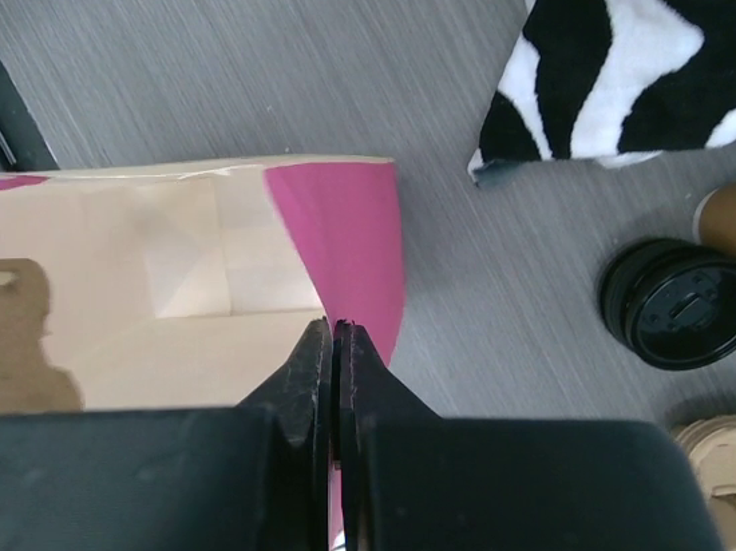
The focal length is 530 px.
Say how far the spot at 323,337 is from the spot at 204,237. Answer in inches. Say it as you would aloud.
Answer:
Twelve inches
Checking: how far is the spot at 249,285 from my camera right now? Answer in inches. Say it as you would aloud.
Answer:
Sixteen inches
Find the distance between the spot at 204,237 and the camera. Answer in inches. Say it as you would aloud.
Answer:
Sixteen inches
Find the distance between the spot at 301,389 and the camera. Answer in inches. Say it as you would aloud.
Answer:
Four inches
